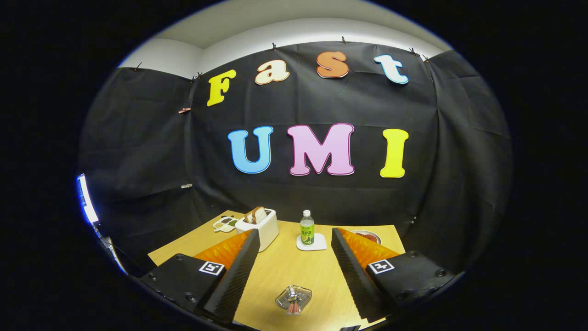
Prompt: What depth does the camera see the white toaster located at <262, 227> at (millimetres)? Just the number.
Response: 599

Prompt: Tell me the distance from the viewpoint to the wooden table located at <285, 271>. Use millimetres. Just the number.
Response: 464

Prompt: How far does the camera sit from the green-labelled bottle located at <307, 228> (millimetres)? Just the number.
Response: 594

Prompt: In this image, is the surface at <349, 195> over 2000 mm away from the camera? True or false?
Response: False

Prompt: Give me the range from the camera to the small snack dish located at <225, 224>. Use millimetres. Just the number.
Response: 832

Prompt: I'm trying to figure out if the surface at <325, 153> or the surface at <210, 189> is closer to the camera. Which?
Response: surface at <325, 153>

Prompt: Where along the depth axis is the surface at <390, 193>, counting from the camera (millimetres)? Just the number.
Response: 765

